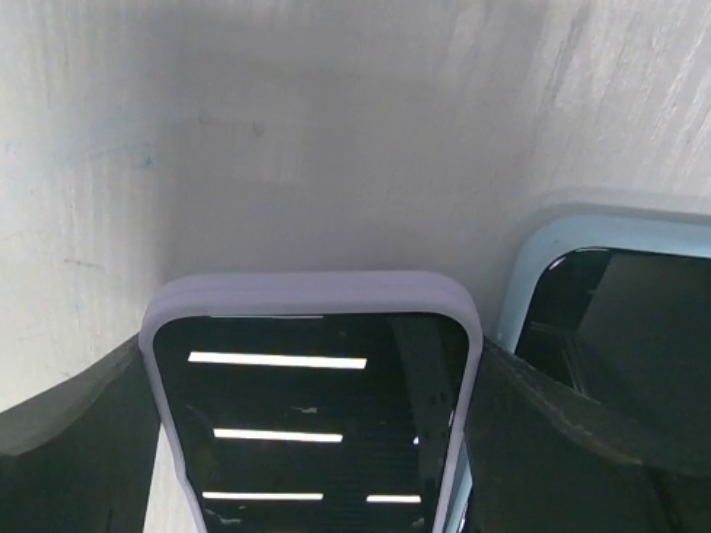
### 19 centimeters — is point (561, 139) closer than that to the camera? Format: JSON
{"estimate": true}

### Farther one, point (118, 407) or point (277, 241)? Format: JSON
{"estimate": "point (277, 241)"}

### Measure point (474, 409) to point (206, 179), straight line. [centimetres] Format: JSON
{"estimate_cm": 8.1}

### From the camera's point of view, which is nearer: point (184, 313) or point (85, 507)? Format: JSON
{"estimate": "point (85, 507)"}

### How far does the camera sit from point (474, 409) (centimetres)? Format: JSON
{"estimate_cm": 12.9}

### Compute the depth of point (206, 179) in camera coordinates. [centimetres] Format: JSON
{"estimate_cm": 13.2}

